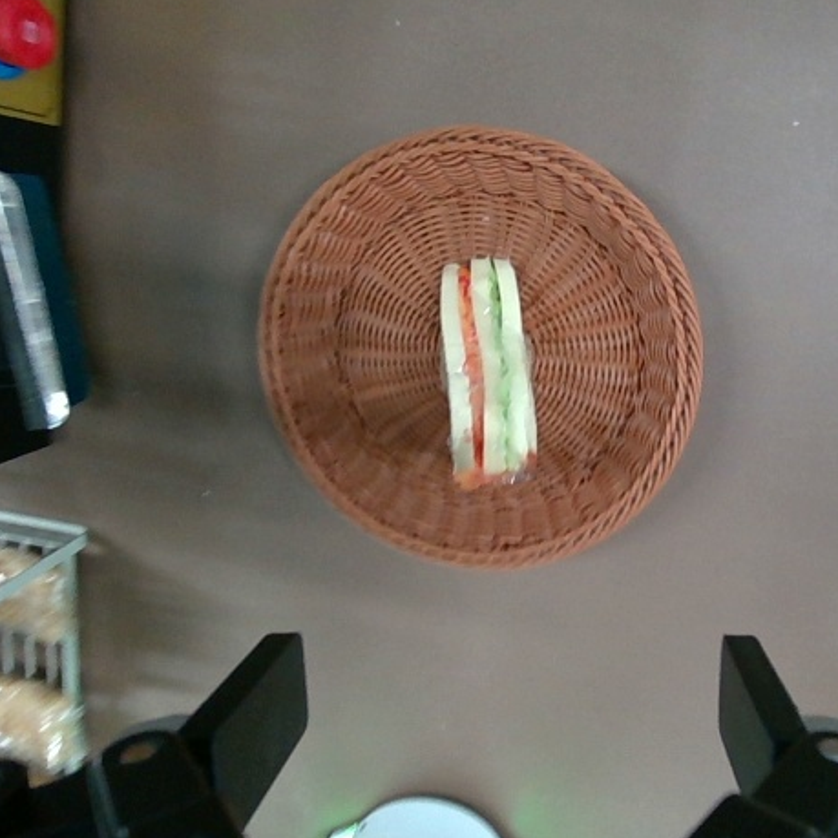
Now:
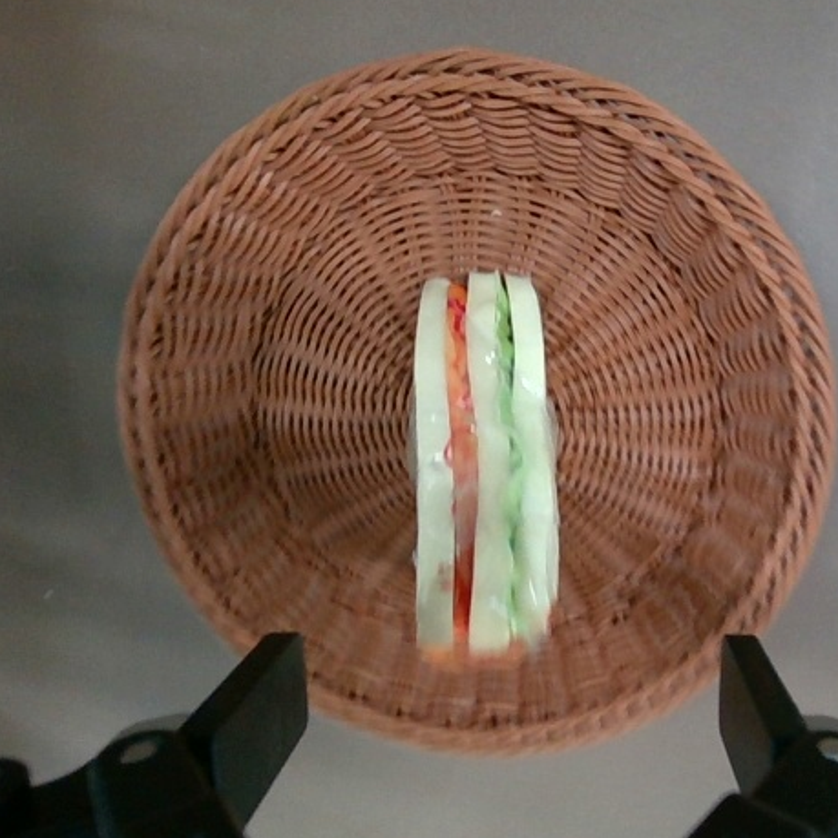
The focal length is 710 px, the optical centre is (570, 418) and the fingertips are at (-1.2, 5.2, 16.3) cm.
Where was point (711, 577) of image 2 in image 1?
[639, 446]
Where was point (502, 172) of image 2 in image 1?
[488, 192]
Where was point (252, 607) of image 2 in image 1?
[347, 483]
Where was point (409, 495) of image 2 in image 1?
[442, 405]
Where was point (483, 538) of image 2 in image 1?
[488, 413]
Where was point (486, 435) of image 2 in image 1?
[487, 356]
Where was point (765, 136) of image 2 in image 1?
[656, 156]
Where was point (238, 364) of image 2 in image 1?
[326, 327]
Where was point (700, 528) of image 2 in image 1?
[632, 416]
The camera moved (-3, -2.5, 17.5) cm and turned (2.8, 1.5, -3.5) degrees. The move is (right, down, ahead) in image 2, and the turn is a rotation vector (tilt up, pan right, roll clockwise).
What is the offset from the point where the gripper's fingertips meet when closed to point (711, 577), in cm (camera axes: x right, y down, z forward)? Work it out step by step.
In image 1: (639, 446)
Lens distortion: small
Corrected for the turn = (639, 446) rotated by (-2.8, -1.5, 3.5) degrees = (618, 484)
Parallax in x = 618 - 711 = -93 px
Pixels from centre = 618 - 570 = 48 px
Depth = (focal length * move right - pixels from centre * move ahead) / parallax = (710 * (-3) - 48 * 17.5) / (-93) = (-2130 - 840) / (-93) = -2970 / (-93) = 31.9 cm
Right of the camera = (x - centre x) * depth / focal length = (711 - 570) * 31.9 / 710 = 6.3 cm
Down from the camera = (y - centre y) * depth / focal length = (577 - 418) * 31.9 / 710 = 7.1 cm
From the fingertips = (right, down, depth) - fingertips = (6.3, 7.1, 31.9) - (-1.2, 5.2, 16.3) = (7.5, 1.9, 15.6) cm
Between the fingers? no
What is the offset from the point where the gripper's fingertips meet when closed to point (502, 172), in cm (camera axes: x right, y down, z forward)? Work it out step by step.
In image 1: (488, 192)
Lens distortion: small
Corrected for the turn = (488, 192) rotated by (-2.8, -1.5, 3.5) degrees = (483, 224)
Parallax in y = 224 - 172 = 52 px
Pixels from centre = 224 - 418 = -194 px
Depth = (focal length * move down - pixels from centre * move ahead) / parallax = (710 * (-2.5) - (-194) * 17.5) / 52 = (-1775 - (-3395)) / 52 = 1620 / 52 = 31.2 cm
Right of the camera = (x - centre x) * depth / focal length = (502 - 570) * 31.2 / 710 = -3.0 cm
Down from the camera = (y - centre y) * depth / focal length = (172 - 418) * 31.2 / 710 = -10.8 cm
From the fingertips = (right, down, depth) - fingertips = (-3.0, -10.8, 31.2) - (-1.2, 5.2, 16.3) = (-1.8, -16.0, 14.9) cm
Between the fingers? no
